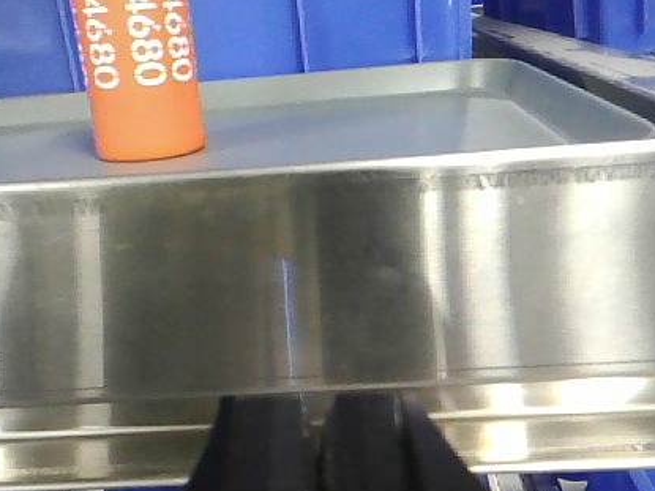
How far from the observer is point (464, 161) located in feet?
0.646

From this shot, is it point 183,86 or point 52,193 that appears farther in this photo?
point 183,86

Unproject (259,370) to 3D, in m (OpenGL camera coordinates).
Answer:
(-0.020, -0.036, -0.226)

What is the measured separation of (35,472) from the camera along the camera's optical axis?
0.790 ft

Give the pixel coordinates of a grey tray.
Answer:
(436, 112)

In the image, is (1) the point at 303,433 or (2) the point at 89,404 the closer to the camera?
(1) the point at 303,433

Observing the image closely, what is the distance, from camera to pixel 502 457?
26.5cm

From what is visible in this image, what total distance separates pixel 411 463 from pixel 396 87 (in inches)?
14.97

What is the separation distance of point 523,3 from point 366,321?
61.2 centimetres

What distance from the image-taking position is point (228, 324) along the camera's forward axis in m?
0.215

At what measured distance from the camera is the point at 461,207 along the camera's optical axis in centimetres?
19.7

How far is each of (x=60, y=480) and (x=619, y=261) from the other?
0.177 metres

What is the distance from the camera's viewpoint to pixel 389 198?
20.3 centimetres

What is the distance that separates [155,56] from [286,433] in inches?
9.65

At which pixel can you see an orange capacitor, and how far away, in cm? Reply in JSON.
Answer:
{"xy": [133, 51], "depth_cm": 30.9}

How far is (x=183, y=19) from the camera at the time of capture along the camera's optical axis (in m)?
0.320

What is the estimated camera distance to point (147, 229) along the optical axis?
0.681 ft

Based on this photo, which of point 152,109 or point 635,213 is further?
point 152,109

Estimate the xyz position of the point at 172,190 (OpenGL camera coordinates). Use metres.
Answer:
(-0.041, 0.015, -0.208)
